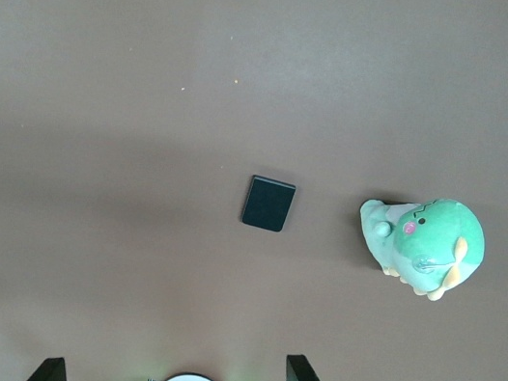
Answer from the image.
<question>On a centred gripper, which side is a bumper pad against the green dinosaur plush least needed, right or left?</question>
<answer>left</answer>
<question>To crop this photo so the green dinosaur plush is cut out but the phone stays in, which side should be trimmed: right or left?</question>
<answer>right</answer>
